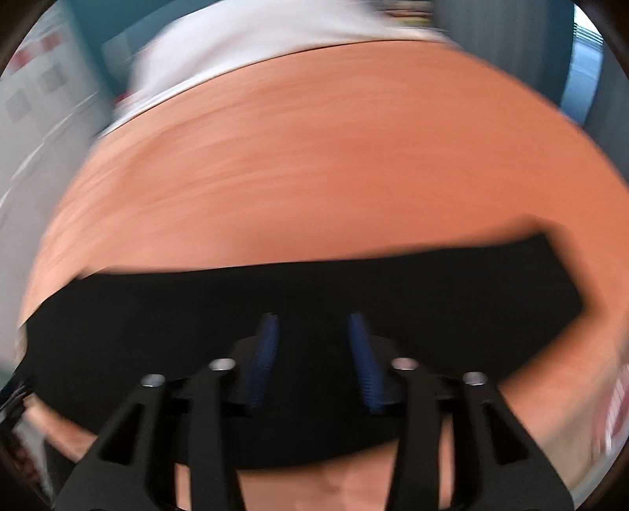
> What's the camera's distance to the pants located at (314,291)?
20.1 cm.
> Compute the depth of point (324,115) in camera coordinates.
35.8 cm.
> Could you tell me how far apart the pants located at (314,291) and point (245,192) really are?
16.4 cm.
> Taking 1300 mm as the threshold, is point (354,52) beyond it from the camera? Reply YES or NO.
NO.
